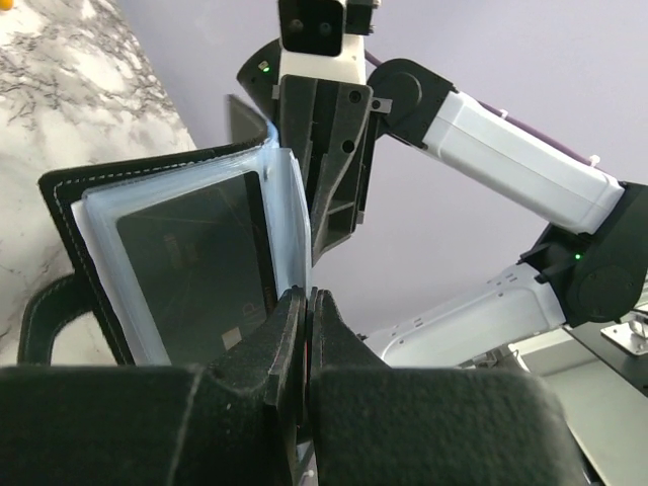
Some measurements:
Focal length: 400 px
Question: When you look at this picture and think about how far things are from the camera, which would you say is nearer, the surface at [216, 262] or the surface at [323, 178]? Use a full sentence.
Answer: Between the surface at [216, 262] and the surface at [323, 178], the one that comes first in depth is the surface at [216, 262].

Question: So how far away from us is the surface at [610, 198] in this picture? Round it. Use a full sentence.
Answer: The surface at [610, 198] has a depth from the camera of 14 inches.

Question: Taking the surface at [314, 190] as the closer one, how much farther is the surface at [557, 381]? Round it. Use a full sentence.
Answer: Subtracting the depth of the surface at [314, 190] from that of the surface at [557, 381] gives 102 inches.

Question: Compute the norm of the vector from the surface at [175, 223] to the surface at [314, 190]. Round it. Use a full sentence.
Answer: Going straight from the surface at [175, 223] to the surface at [314, 190] covers 4 inches.

Question: please estimate depth for the surface at [201, 341]
Round it. Use a full sentence.
Answer: The photo places the surface at [201, 341] at a depth of 7 inches.

